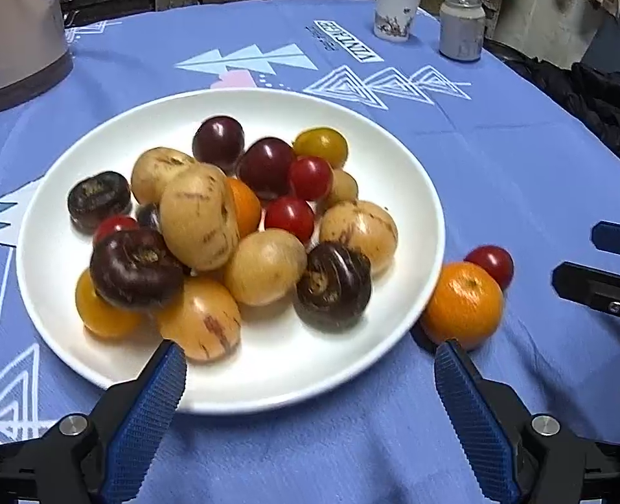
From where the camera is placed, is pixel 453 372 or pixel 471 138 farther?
pixel 471 138

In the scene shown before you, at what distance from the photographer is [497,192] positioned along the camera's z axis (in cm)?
30.1

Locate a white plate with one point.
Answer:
[375, 162]

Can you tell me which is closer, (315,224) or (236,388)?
(236,388)

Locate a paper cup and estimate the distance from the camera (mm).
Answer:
(398, 10), 483 mm

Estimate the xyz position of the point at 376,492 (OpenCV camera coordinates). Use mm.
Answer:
(30, 109, 155)

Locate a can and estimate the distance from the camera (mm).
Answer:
(462, 26), 454 mm

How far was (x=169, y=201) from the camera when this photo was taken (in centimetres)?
15.8

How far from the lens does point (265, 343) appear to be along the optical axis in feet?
0.64

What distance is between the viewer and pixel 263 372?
18.2cm

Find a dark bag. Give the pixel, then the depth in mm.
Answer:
(595, 104), 883 mm

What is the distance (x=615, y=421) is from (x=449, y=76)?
17.04 inches

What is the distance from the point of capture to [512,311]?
0.23 meters

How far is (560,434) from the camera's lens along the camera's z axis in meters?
0.07

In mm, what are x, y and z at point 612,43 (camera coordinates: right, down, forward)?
(1073, -729, 957)

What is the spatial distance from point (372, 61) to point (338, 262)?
372mm

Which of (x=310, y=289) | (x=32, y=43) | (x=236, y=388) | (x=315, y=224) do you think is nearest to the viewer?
(x=236, y=388)

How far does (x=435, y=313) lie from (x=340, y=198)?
0.09 m

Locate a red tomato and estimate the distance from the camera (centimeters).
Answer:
(492, 264), 21.5 centimeters

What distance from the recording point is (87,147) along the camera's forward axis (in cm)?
24.9

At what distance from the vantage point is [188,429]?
16.8 centimetres

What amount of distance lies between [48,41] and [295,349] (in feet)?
1.52
